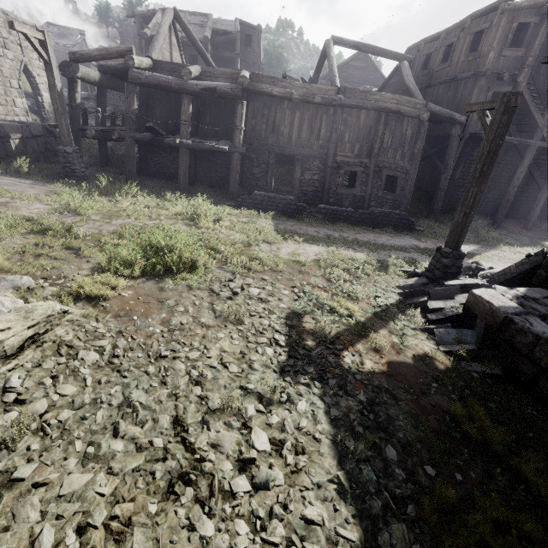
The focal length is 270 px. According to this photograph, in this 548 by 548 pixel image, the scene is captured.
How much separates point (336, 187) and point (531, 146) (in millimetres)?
11663

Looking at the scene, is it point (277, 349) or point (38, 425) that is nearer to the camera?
point (38, 425)

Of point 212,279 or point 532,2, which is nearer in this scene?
point 212,279

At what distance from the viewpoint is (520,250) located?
43.0ft

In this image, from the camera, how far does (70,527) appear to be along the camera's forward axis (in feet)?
7.54

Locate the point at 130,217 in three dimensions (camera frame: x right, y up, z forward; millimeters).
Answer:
(-4367, 1734, 8344)

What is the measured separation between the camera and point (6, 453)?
2.65 m

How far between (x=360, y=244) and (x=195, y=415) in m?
8.16

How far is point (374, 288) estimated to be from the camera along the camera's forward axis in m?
7.25

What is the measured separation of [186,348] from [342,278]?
465 centimetres

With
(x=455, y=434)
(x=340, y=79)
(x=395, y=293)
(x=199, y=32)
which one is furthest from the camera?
(x=340, y=79)

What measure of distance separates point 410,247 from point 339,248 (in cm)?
364

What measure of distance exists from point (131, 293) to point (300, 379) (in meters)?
3.52

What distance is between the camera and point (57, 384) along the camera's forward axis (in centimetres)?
335

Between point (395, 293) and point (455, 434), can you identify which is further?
point (395, 293)

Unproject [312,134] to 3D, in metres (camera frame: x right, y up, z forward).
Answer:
(2.04, 7.34, 14.36)

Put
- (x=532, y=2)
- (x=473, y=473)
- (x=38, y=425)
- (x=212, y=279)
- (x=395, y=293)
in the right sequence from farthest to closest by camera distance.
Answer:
(x=532, y=2)
(x=395, y=293)
(x=212, y=279)
(x=473, y=473)
(x=38, y=425)

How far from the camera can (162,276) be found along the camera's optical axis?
5957mm

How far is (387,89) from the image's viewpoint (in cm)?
1833

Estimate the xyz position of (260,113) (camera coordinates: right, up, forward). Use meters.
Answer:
(-0.67, 8.08, 13.79)

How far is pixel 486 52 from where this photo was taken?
45.6ft

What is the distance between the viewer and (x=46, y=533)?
222 cm

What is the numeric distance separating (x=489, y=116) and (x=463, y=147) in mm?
13945
